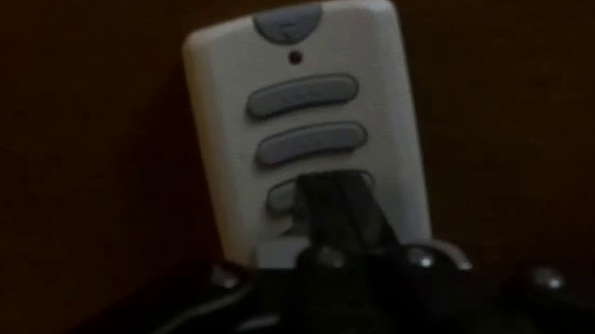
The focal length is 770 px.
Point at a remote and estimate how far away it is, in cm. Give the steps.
Position in the image: (293, 69)
Opposite edges: (200, 147), (413, 113)
Apparent size = √((413 − 200)² + (147 − 113)²) = 216 px
Real size ≈ 4.9 cm
Distance from the camera = focal length × real size ÷ apparent size = 770 × 4.9 ÷ 216 = 17.5 cm
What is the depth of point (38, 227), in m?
0.206
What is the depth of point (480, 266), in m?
0.207
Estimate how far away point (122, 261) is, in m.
0.207
